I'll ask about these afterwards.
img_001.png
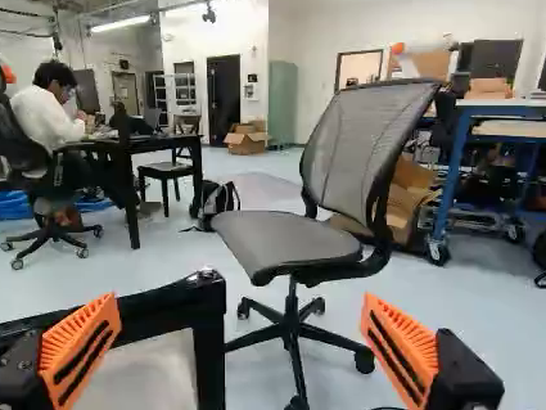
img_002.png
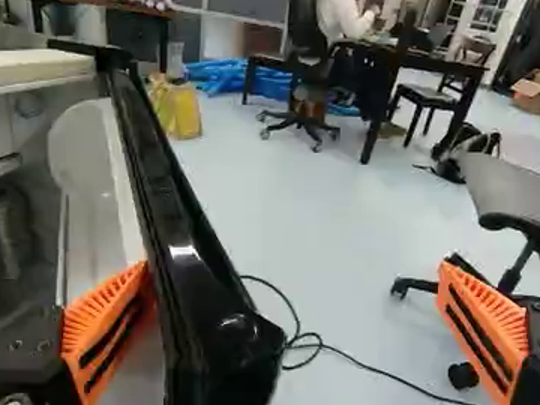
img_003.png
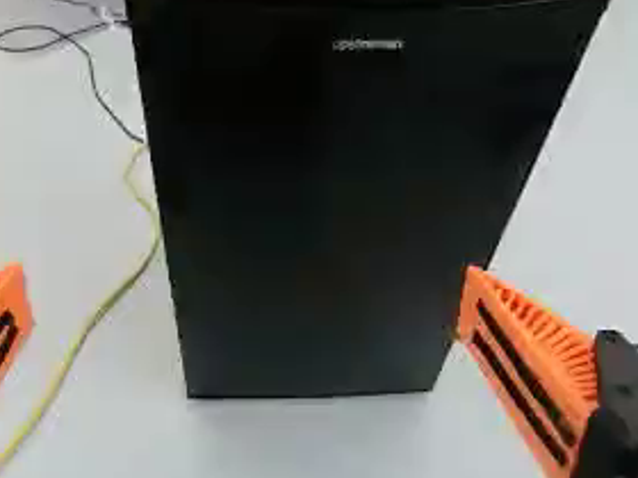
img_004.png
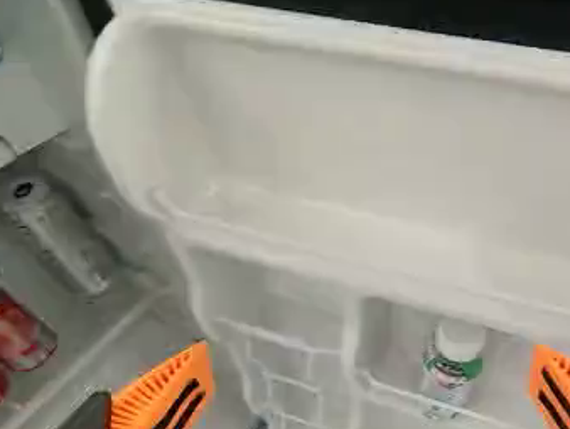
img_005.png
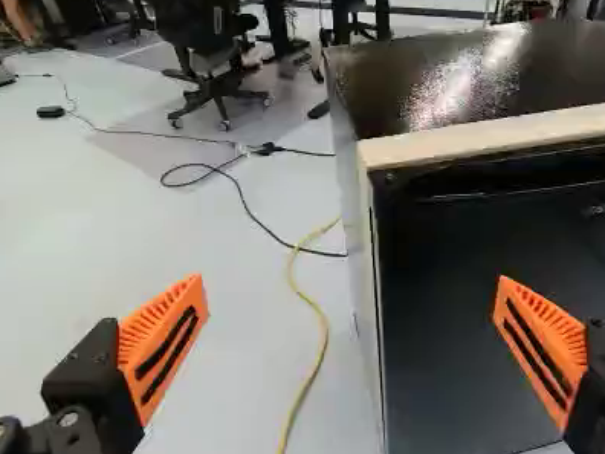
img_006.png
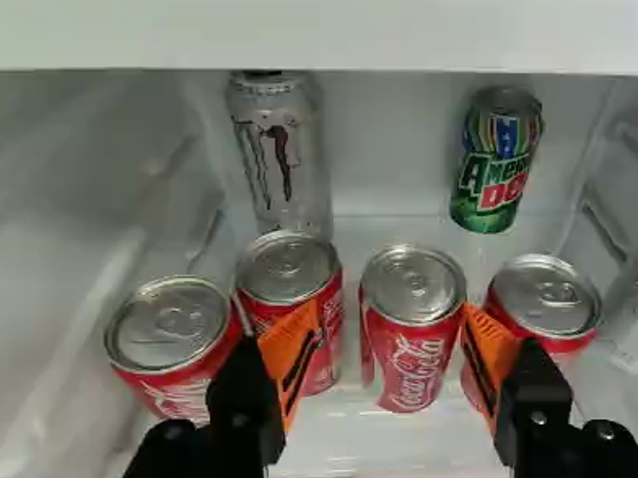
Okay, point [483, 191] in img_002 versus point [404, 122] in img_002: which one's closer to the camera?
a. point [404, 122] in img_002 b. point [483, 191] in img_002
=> b
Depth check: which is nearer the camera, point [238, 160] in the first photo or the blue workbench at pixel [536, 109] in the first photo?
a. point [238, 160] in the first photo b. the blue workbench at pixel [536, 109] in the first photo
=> b
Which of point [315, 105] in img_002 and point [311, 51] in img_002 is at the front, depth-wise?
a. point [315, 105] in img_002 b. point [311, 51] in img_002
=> b
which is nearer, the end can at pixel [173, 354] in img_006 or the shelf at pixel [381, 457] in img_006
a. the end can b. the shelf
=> a
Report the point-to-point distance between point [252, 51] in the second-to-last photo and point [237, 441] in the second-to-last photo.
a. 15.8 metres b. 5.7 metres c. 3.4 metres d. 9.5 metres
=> c
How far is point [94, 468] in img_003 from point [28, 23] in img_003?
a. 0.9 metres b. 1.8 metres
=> b
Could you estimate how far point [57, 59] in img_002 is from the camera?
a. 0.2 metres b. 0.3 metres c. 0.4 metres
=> c
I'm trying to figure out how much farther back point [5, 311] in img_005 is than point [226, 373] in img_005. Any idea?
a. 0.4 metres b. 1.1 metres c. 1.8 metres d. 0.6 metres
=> a
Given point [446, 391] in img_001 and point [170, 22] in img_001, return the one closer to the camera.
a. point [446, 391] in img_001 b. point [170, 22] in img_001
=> a
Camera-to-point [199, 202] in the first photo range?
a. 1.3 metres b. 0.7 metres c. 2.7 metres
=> c
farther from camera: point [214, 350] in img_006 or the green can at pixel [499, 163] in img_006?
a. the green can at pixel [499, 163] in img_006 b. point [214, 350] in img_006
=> a
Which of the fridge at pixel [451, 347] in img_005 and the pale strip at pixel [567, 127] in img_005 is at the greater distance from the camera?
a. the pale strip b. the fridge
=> b
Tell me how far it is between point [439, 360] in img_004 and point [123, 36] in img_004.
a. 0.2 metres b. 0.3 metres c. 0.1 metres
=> b
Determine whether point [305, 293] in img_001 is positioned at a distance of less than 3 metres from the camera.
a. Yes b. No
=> a
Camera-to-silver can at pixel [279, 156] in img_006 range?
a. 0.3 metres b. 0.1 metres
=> a
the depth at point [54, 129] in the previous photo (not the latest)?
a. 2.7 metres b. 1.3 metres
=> a
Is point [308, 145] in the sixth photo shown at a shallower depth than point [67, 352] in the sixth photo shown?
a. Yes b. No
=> b
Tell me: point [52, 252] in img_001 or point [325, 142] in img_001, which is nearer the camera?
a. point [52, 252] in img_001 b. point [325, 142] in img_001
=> b
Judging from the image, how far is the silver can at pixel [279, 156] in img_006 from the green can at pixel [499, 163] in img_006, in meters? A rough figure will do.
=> 0.2 metres.
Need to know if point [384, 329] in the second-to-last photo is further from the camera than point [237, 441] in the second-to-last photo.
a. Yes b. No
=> b
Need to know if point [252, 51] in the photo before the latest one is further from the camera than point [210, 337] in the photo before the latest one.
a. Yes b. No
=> a
